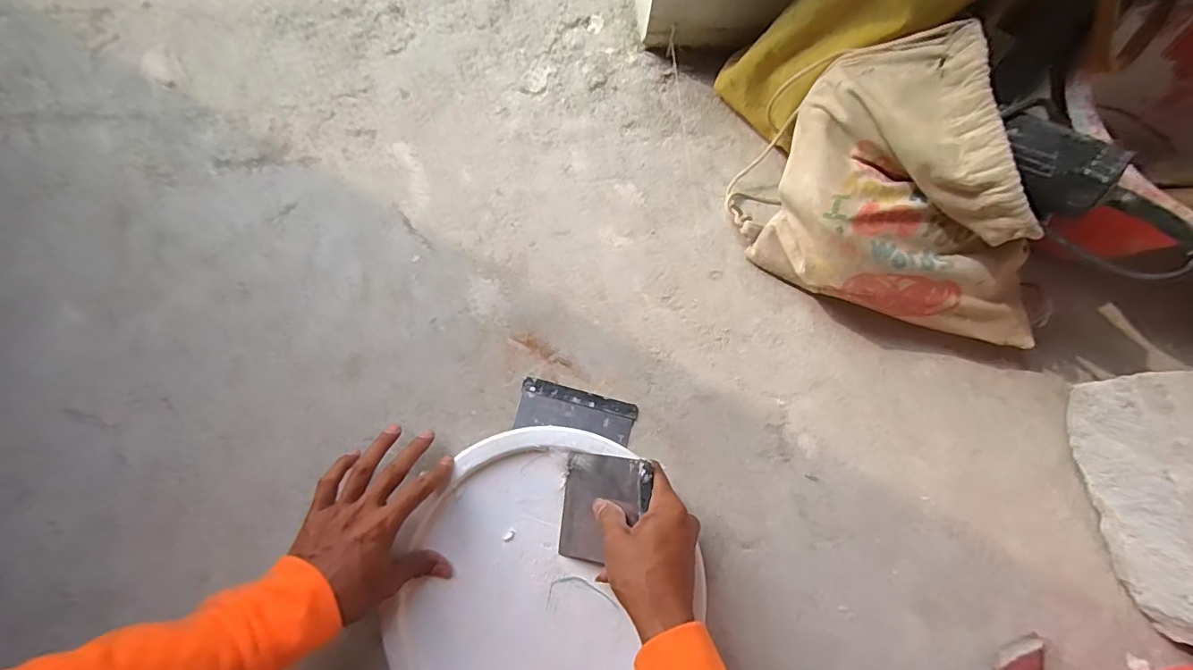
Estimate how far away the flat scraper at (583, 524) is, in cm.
47.3
